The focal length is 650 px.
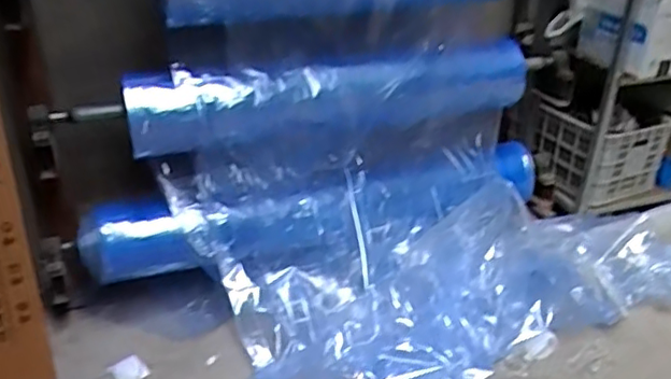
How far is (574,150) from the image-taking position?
247.8 centimetres

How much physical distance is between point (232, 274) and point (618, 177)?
1.490 metres

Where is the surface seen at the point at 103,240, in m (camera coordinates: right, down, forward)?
(-0.677, 0.149, 1.900)

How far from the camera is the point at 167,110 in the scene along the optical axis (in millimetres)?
1775

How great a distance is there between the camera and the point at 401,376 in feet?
5.329

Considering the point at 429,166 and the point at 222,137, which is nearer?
the point at 222,137

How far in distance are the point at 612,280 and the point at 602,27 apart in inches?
34.64

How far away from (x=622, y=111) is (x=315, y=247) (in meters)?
1.196

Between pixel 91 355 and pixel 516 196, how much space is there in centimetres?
143.6

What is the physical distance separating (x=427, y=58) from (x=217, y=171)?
709 millimetres

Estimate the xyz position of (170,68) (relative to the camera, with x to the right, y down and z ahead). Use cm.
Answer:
(-44.5, -32.6, 175.3)

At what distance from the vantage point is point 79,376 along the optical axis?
1801 millimetres

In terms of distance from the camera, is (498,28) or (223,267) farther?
(498,28)

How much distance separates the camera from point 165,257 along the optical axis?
1972mm

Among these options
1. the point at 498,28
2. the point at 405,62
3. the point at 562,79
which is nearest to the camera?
the point at 405,62

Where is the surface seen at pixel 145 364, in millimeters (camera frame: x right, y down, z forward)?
(-539, 496, 1846)

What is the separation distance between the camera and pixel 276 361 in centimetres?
181.4

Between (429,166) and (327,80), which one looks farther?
(429,166)

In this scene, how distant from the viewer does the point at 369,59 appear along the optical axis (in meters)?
1.934

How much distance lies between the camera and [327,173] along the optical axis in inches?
79.84

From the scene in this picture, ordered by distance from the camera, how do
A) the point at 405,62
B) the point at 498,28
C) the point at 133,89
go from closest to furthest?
the point at 133,89, the point at 405,62, the point at 498,28

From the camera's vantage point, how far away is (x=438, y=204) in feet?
6.937

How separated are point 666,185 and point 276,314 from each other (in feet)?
5.477
